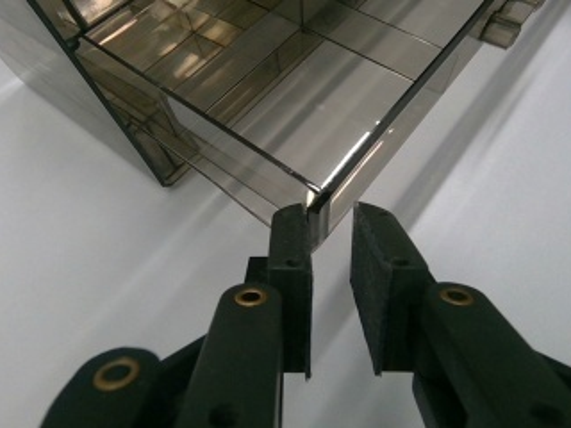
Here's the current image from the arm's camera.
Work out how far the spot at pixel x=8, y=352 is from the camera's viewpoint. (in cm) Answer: 14.5 centimeters.
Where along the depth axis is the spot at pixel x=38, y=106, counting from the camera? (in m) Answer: 0.215 meters.
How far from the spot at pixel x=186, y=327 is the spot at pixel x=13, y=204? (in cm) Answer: 11.0 centimeters.
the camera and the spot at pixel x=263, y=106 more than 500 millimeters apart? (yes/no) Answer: No.
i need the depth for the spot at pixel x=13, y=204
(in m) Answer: 0.181 meters.
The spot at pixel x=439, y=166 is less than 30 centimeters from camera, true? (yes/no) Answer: Yes.
